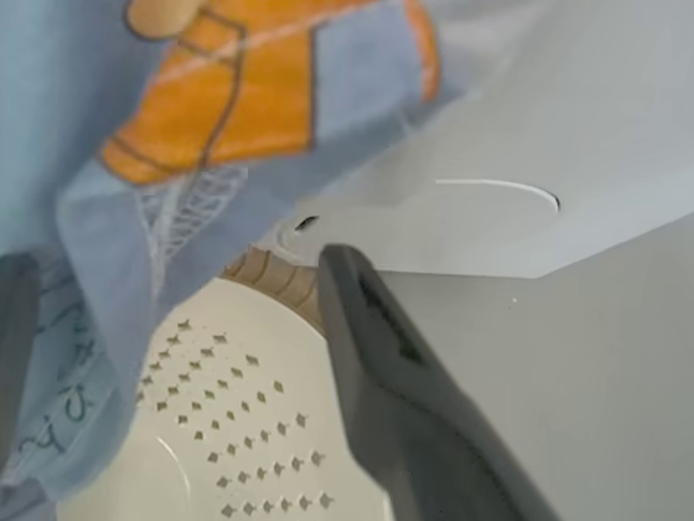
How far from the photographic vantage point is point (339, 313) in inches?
3.83

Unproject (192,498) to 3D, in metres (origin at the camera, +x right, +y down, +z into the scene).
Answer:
(-0.065, 0.098, 0.314)

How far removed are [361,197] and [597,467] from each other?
0.219 m

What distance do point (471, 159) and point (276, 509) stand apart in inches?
5.40

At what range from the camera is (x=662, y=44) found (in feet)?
0.630

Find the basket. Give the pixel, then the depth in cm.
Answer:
(258,468), 27.4 cm

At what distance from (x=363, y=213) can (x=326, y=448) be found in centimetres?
9.4

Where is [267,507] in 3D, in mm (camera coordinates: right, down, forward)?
(-30, 87, 275)

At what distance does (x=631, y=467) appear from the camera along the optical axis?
42.1 centimetres

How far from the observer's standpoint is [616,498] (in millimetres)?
411

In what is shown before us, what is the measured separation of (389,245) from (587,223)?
83 mm

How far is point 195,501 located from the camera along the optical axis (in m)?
0.313

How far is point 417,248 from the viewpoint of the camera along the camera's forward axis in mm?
344

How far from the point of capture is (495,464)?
0.078 meters

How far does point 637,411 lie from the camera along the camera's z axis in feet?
1.427
